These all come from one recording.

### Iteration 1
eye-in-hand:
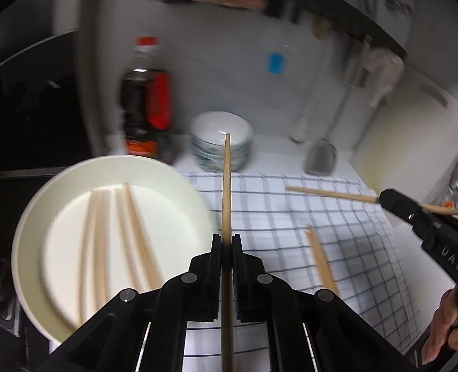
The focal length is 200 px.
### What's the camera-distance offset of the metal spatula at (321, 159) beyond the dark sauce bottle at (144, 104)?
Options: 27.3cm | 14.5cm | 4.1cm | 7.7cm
14.5cm

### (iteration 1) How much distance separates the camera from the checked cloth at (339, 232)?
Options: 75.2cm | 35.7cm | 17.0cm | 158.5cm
35.7cm


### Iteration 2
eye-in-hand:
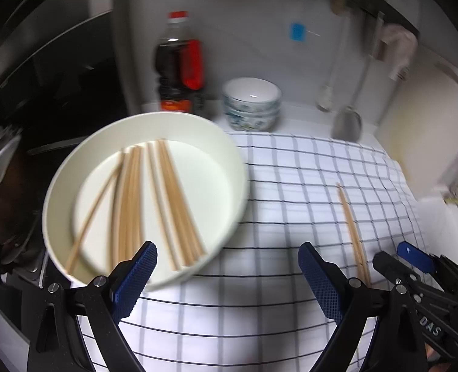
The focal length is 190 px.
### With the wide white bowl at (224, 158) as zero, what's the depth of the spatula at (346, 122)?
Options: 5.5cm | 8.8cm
8.8cm

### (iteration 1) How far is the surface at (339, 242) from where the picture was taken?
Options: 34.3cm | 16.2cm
34.3cm

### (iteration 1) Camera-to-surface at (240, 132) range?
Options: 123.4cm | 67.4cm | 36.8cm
36.8cm

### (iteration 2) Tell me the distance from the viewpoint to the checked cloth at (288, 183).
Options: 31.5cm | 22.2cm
31.5cm

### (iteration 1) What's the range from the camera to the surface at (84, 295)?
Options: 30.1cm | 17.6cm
17.6cm

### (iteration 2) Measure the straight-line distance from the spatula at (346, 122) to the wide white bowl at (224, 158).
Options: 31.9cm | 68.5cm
31.9cm

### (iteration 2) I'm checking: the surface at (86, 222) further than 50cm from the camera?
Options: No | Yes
No

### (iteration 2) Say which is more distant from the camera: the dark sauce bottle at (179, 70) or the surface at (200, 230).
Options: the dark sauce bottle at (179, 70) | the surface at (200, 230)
the dark sauce bottle at (179, 70)

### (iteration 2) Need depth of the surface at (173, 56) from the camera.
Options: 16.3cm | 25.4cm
25.4cm

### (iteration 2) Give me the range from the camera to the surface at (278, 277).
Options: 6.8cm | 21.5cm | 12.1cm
21.5cm

